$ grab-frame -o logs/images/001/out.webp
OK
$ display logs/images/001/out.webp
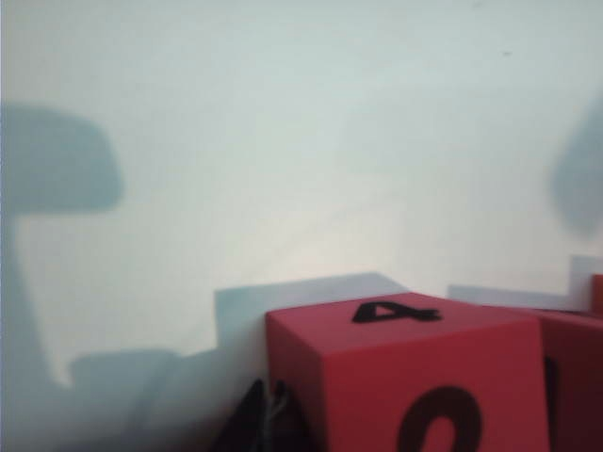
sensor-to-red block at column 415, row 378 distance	9 centimeters
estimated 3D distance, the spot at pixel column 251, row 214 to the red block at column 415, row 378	7 centimeters
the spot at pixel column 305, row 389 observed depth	9 centimeters
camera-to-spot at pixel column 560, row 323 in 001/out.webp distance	11 centimeters
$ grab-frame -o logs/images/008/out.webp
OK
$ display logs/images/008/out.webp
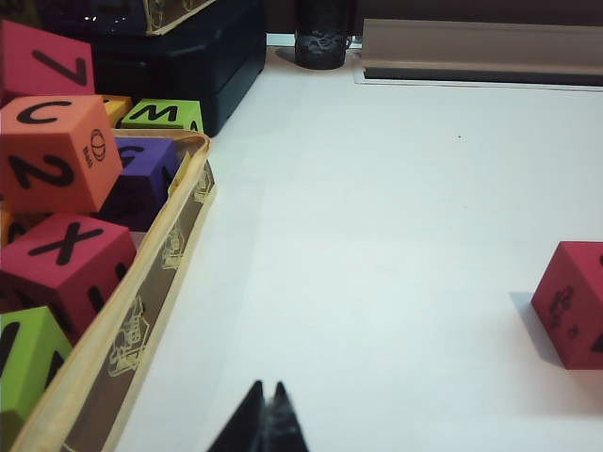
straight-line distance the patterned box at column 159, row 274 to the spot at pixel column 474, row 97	46 centimeters
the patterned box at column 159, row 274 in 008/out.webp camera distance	25 centimeters
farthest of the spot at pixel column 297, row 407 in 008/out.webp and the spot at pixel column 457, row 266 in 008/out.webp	the spot at pixel column 457, row 266 in 008/out.webp
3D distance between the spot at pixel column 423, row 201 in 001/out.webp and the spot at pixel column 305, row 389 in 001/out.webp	8 centimeters
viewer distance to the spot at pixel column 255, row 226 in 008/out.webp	33 centimeters
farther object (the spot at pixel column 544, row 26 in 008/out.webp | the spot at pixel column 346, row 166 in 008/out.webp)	the spot at pixel column 544, row 26 in 008/out.webp
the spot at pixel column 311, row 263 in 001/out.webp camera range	13 centimeters
